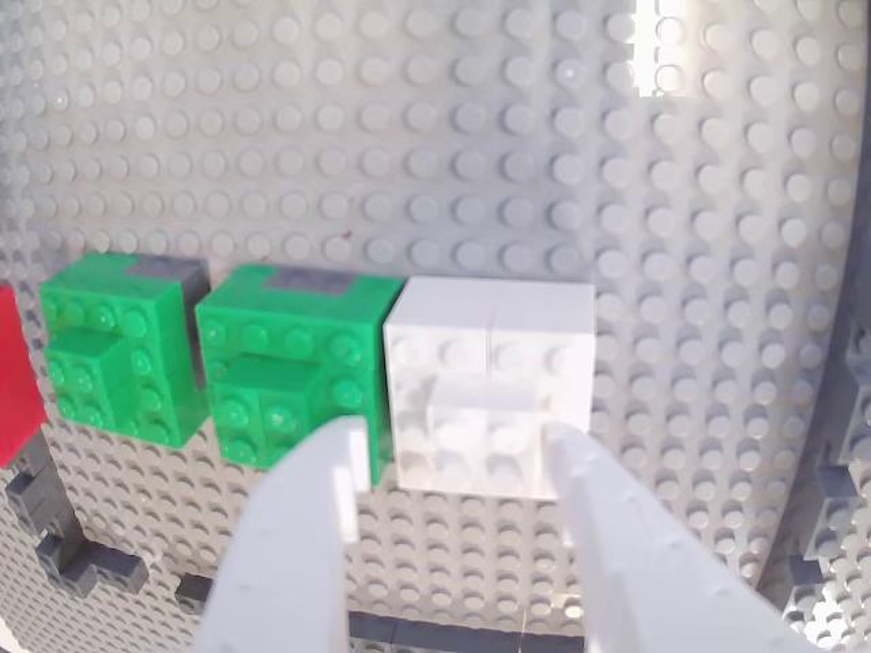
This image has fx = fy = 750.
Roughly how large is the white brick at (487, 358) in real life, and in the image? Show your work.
Physical size: about 3.7 cm
Edges: (481, 495), (492, 279)
Size in the image = sqrt((492 - 481)^2 + (495 - 279)^2) = 216 px
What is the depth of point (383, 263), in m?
0.13
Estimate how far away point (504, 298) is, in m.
0.12
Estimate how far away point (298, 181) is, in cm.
13.0
